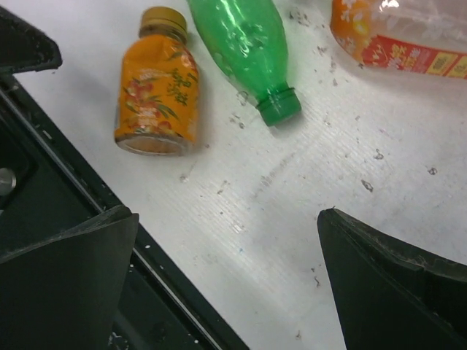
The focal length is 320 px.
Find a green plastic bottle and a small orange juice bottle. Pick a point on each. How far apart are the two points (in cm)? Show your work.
Green plastic bottle: pixel (240, 29), depth ≈ 22.3 cm
Small orange juice bottle: pixel (158, 91), depth ≈ 23.5 cm
Offset across the image ≈ 7.3 cm
Depth offset = 23.5 - 22.3 = 1.2 cm
Total distance = sqrt(offset across the image^2 + depth offset^2) = sqrt(7.3^2 + 1.2^2) = 7.4 cm
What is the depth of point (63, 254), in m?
0.087
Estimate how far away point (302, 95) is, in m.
0.255
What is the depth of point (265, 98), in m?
0.234
